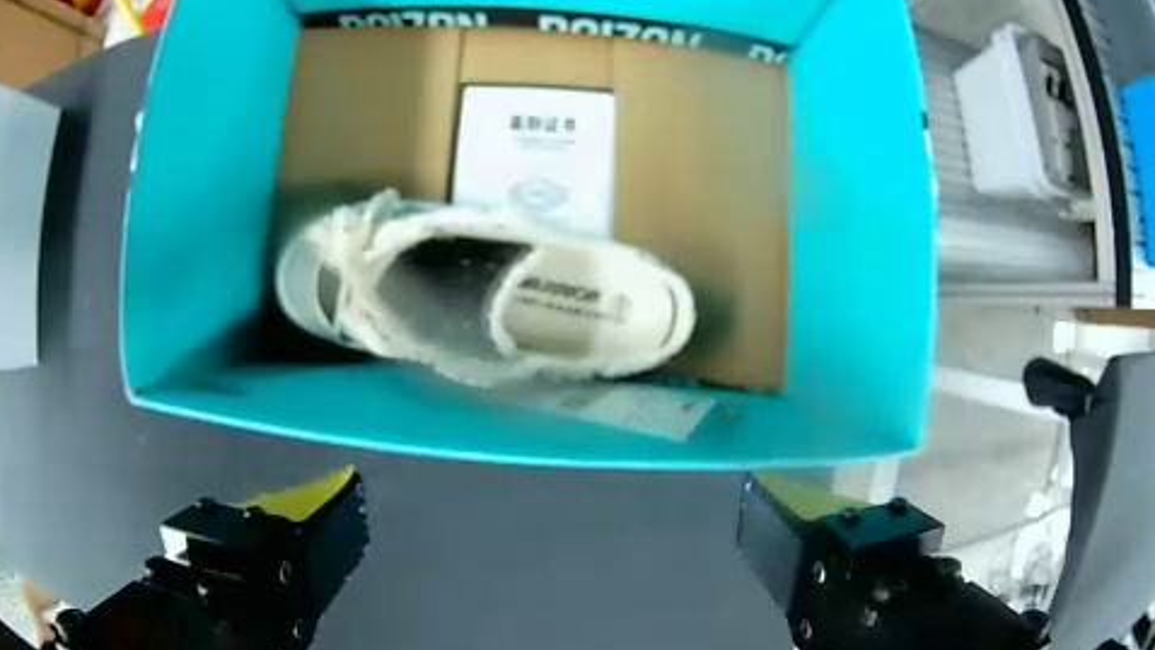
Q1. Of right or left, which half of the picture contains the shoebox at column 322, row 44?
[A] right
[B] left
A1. B

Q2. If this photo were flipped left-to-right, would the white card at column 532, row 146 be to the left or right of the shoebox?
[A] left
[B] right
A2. A

